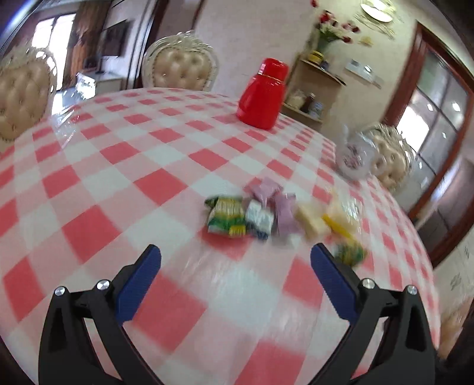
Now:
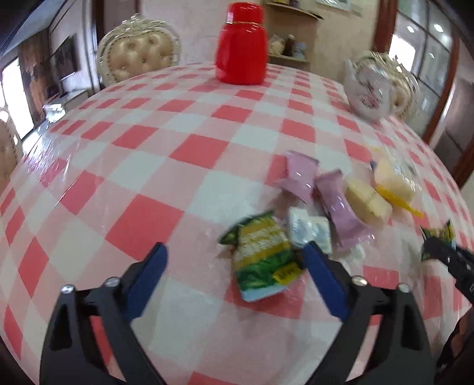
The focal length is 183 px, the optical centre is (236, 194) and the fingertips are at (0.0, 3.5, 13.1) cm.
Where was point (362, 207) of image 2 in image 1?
[304, 221]
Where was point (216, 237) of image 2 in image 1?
[203, 203]
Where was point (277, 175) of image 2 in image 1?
[252, 187]
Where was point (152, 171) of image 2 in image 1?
[174, 159]
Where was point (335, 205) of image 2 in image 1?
[282, 210]
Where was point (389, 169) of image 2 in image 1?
[337, 206]
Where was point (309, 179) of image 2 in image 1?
[269, 191]
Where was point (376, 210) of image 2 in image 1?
[314, 225]
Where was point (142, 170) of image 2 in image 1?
[168, 156]
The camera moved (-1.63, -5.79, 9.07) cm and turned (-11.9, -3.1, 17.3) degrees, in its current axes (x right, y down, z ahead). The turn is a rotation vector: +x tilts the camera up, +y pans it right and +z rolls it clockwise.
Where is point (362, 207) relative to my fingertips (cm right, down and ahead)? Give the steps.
In image 1: (304, 221)
Lens distortion: too large to triangulate
Estimated depth ~ 15.1 cm
Right of the camera ~ 12.6 cm
Down from the camera ~ 1.3 cm
From the fingertips = (right, down, depth) - fingertips = (12.6, 1.3, 15.1) - (0.0, 3.5, 13.1) = (12.6, -2.2, 2.0) cm
Is that point where the fingertips would close? no
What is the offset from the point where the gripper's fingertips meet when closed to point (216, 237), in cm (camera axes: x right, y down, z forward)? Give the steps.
In image 1: (203, 203)
Lens distortion: small
Corrected for the turn = (203, 203) rotated by (11.9, 3.1, -17.3) degrees = (211, 173)
Shift in y = 173 - 237 = -64 px
Pixels from centre = 173 - 194 = -21 px
Depth = (focal length * move down - pixels from centre * move ahead) / shift = (183 * (-5.79) - (-21) * 9.07) / (-64) = (-1059.57 - (-190.47)) / (-64) = -869.1 / (-64) = 13.6 cm
Right of the camera = (x - centre x) * depth / focal length = (216 - 236) * 13.6 / 183 = -1.5 cm
Down from the camera = (y - centre y) * depth / focal length = (237 - 194) * 13.6 / 183 = 3.2 cm
From the fingertips = (right, down, depth) - fingertips = (-1.5, 3.2, 13.6) - (0.0, 3.5, 13.1) = (-1.5, -0.3, 0.5) cm
Is that point where the fingertips would close? maybe
